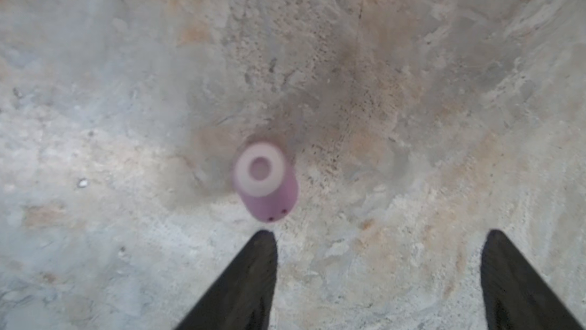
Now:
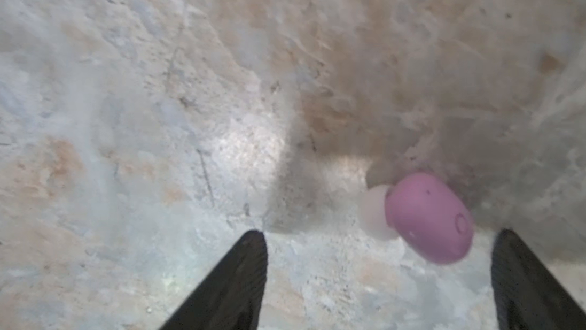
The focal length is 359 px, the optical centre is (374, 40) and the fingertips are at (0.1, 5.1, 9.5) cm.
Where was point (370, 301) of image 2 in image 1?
[352, 173]
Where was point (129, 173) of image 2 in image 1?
out of view
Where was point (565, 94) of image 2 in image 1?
[525, 18]
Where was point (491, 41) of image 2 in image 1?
out of view
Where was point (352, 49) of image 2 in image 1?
out of view
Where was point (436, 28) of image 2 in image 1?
out of view
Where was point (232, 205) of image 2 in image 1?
[259, 57]
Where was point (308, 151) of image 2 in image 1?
[354, 18]
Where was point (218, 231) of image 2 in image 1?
[230, 85]
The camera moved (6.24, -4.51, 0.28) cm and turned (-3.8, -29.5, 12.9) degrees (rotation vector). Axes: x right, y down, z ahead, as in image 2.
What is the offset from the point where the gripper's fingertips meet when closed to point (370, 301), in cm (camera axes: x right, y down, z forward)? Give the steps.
Match in image 1: (352, 173)
Lens distortion: small
Corrected for the turn = (352, 173) rotated by (3.8, 29.5, -12.9) degrees = (579, 141)
Shift in x = 579 − 370 = 209 px
Pixels from centre = 579 − 374 = 205 px
Depth = (focal length × move right − pixels from centre × move ahead) ÷ shift = (359 × 6.24 − 205 × 0.28) ÷ 209 = (2240.16 − 57.4) ÷ 209 = 2182.76 ÷ 209 = 10.4 cm
Right of the camera ≈ -0.1 cm
Down from the camera ≈ 7.0 cm
Offset = (right, down, depth) − fingertips = (-0.1, 7.0, 10.4) − (0.1, 5.1, 9.5) = (-0.2, 1.9, 0.9) cm
Would closing now pinch that exact spot? no
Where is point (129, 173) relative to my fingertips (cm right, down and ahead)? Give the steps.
Match in image 1: out of view, so can't triangulate
Depth by eye ≈ 10.3 cm
Right of the camera ≈ -7.0 cm
Down from the camera ≈ 3.5 cm
Offset = (right, down, depth) − fingertips = (-7.0, 3.5, 10.3) − (0.1, 5.1, 9.5) = (-7.1, -1.6, 0.8) cm
Would closing now pinch that exact spot? no
